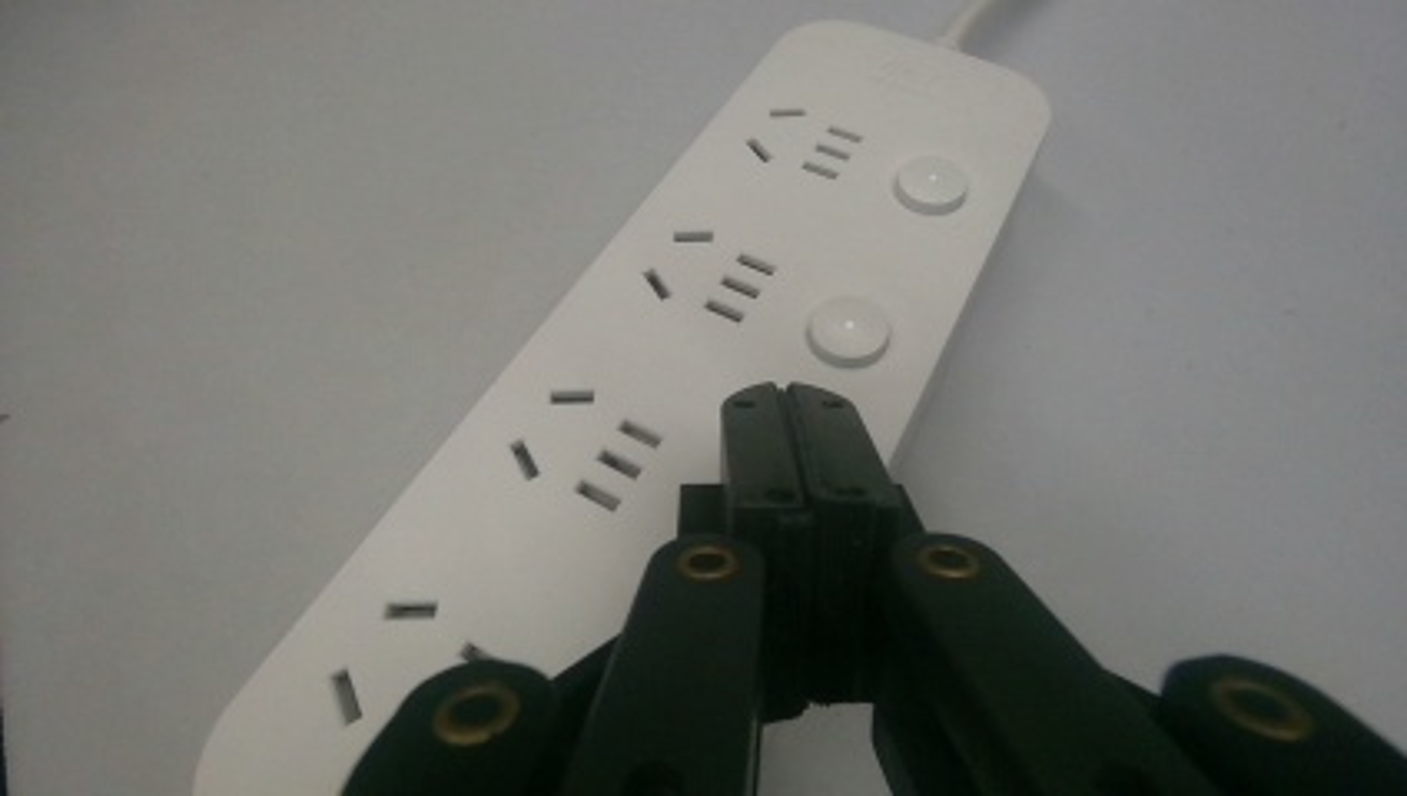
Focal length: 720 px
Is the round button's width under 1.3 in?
yes
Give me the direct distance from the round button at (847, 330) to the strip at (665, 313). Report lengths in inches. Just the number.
1.3
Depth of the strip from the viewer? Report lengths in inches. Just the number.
5.3
